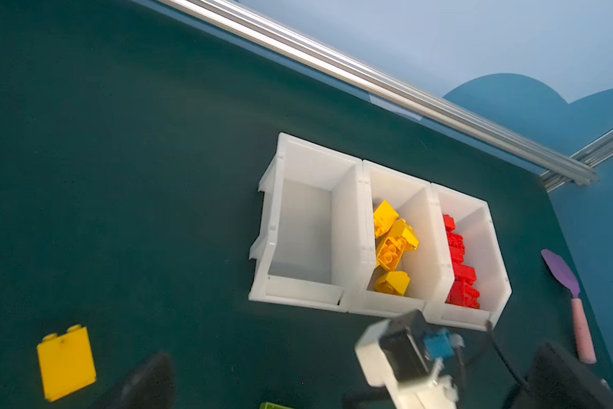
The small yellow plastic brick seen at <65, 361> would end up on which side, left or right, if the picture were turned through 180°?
right
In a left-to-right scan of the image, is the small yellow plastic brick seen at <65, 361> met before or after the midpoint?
before
